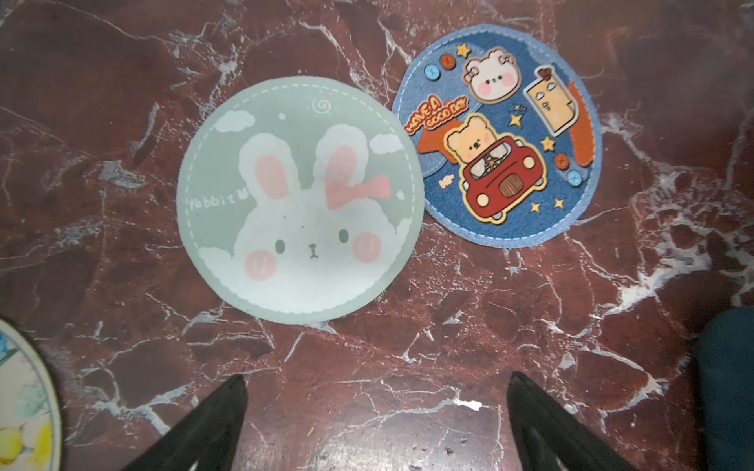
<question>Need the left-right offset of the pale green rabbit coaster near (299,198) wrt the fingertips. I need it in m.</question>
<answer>0.057 to the left</answer>
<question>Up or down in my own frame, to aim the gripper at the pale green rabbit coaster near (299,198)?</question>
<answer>up</answer>
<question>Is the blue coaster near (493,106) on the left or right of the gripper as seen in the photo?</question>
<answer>right</answer>
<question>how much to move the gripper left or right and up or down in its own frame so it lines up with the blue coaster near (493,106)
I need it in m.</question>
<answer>0.099 to the right / 0.077 up</answer>
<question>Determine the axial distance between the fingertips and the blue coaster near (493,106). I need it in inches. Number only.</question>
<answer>7.2</answer>
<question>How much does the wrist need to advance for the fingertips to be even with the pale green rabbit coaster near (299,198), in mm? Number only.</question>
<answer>125</answer>
